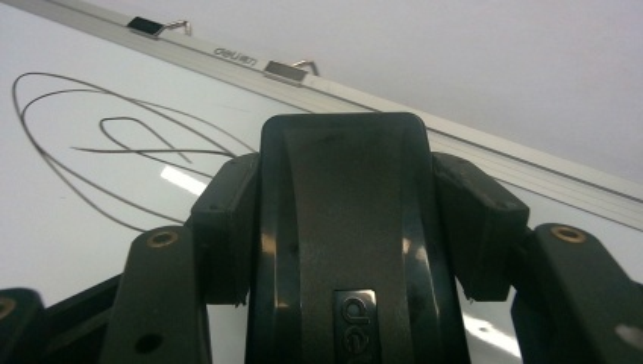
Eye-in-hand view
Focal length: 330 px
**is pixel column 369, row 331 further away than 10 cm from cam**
nope

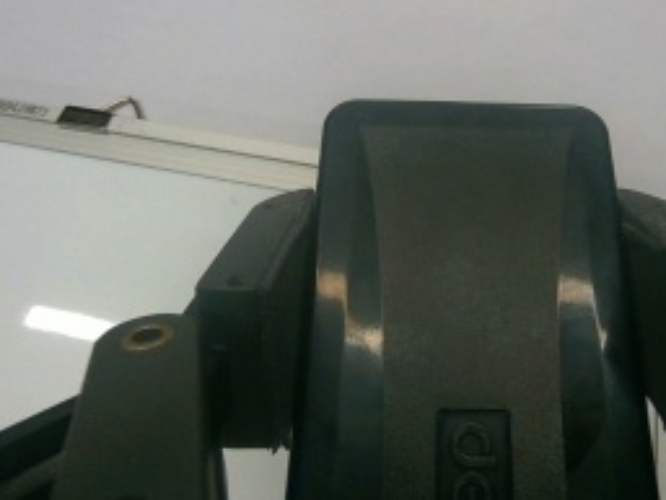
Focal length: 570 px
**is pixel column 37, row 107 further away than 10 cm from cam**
yep

